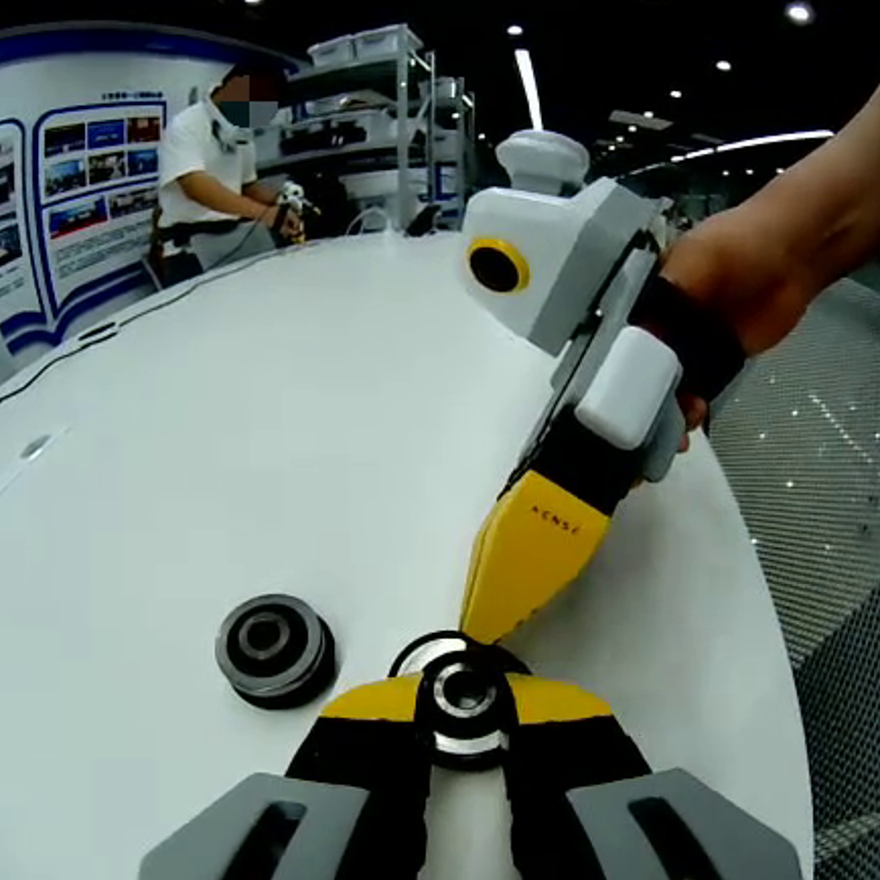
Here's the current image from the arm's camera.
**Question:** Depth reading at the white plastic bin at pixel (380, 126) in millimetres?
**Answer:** 1742 millimeters

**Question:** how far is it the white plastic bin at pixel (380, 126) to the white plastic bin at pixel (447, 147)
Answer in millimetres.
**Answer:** 1056 millimeters

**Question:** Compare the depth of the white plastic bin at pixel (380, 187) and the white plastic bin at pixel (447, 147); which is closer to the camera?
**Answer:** the white plastic bin at pixel (380, 187)

